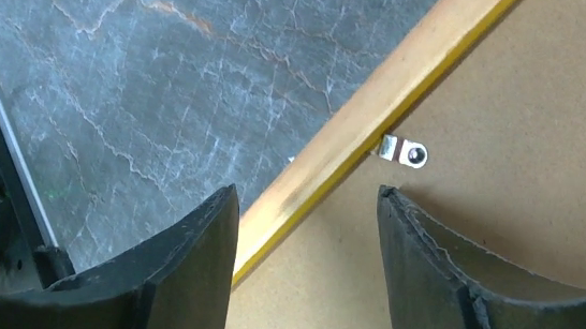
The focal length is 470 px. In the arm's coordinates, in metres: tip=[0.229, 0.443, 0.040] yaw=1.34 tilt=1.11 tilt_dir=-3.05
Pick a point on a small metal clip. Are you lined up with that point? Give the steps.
Small metal clip: pixel (400, 150)
Going straight down, the gripper lands at: (338, 197)
Error right in the image ≈ 0.024 m
Error up in the image ≈ 0.015 m
Image right, in the arm's axes = (cos(yaw), sin(yaw)) = (cos(1.34), sin(1.34)) = (0.229, 0.973)
Image up, in the arm's axes = (-sin(yaw), cos(yaw)) = (-0.973, 0.229)
Move = error right * image right + error up * image up = 0.024 * (0.229, 0.973) + 0.015 * (-0.973, 0.229) = (-0.009, 0.027) m
Target = tip + move = (0.229, 0.443) + (-0.009, 0.027) = (0.220, 0.470) m
Distance to move = sqrt((-0.009)^2 + 0.027^2) = 0.028 m
Lined up (within 0.02 m)? 0.028 >= 0.02, so no
